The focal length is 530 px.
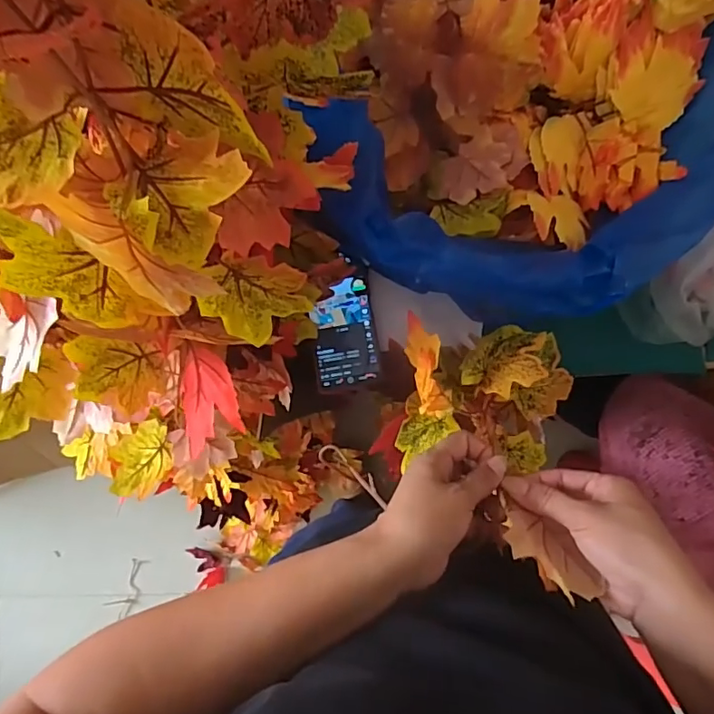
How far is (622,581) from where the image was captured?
0.34 metres

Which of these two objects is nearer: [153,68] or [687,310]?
[153,68]

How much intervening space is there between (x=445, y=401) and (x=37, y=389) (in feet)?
1.12

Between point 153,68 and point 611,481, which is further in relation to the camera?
point 611,481

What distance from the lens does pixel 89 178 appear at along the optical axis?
0.31m

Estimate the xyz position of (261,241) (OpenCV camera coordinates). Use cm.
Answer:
(-6.9, -8.3, 38.2)

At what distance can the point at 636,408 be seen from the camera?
856 millimetres

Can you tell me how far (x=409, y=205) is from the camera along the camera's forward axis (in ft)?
1.82

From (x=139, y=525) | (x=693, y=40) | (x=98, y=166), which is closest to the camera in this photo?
(x=98, y=166)

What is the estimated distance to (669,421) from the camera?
81.8cm

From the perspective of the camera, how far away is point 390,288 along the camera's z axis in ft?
2.10

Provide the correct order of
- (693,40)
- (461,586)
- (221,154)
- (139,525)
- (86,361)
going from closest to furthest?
1. (221,154)
2. (461,586)
3. (86,361)
4. (693,40)
5. (139,525)

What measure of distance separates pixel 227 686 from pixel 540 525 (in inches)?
9.20

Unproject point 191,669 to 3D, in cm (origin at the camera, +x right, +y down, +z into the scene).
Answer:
(-9.5, 17.9, 30.5)

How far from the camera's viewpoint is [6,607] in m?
1.44

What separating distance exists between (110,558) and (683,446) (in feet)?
4.60

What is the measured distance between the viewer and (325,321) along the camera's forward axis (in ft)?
2.08

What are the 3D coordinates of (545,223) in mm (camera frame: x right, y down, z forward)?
(176, -125, 499)

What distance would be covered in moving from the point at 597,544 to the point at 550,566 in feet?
0.11

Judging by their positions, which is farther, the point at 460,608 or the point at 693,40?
the point at 693,40

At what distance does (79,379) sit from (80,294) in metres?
0.22

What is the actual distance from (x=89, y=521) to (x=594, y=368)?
54.37 inches

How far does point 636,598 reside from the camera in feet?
1.09
